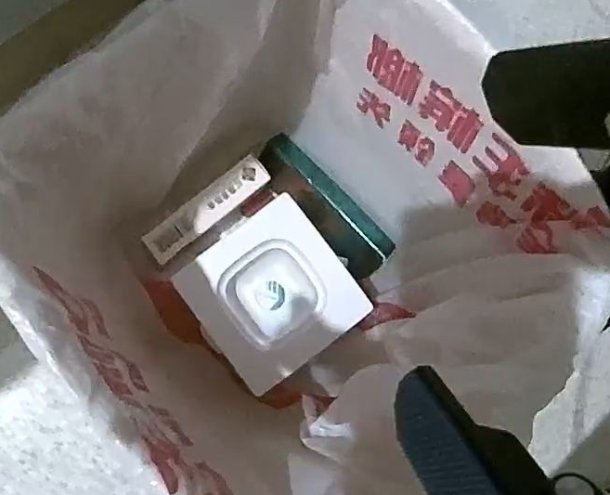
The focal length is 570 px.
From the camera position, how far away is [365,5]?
0.26m

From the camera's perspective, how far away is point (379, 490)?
0.732 feet

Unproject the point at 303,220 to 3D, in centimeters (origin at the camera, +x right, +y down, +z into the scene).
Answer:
(-0.1, -1.7, 36.9)

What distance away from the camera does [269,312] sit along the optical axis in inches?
14.17

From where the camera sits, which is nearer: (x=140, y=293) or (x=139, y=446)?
(x=139, y=446)

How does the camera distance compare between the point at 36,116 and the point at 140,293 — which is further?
the point at 140,293

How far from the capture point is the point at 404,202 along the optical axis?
36.7 centimetres

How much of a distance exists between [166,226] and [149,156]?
0.09 meters

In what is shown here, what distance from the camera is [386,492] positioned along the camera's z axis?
0.723 feet

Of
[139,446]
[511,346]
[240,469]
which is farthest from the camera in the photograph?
[240,469]

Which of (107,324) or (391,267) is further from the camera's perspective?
(391,267)

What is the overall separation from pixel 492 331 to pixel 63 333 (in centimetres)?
18.5

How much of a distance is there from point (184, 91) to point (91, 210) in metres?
0.09

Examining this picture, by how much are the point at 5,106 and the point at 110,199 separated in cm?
17.9

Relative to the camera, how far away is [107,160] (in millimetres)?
262

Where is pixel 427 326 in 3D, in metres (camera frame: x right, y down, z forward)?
(0.064, 0.040, 0.287)

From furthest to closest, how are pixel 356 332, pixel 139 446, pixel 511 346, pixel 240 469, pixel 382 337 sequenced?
pixel 356 332
pixel 382 337
pixel 240 469
pixel 511 346
pixel 139 446

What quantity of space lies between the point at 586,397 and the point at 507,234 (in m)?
0.30

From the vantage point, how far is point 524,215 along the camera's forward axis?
27.8 centimetres

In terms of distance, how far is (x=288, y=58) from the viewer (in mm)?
309

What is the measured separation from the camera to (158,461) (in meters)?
0.19

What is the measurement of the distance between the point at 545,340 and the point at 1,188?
0.767ft

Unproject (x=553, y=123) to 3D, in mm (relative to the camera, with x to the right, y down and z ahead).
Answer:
(45, -21, 93)
